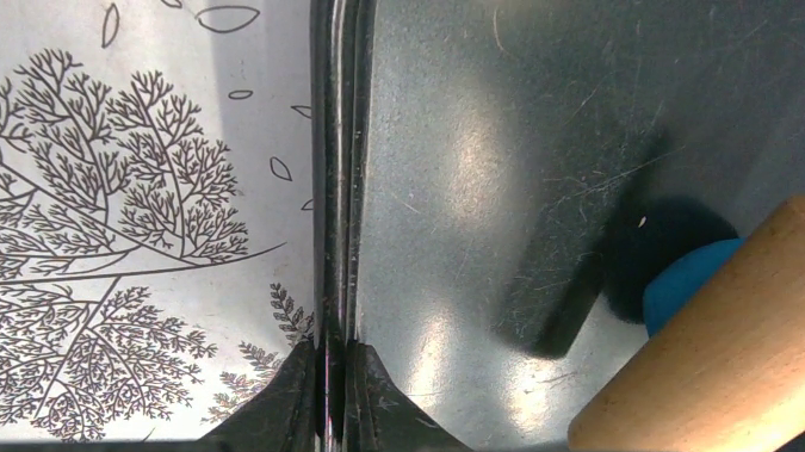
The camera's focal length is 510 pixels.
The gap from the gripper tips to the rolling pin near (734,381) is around 0.11 meters.
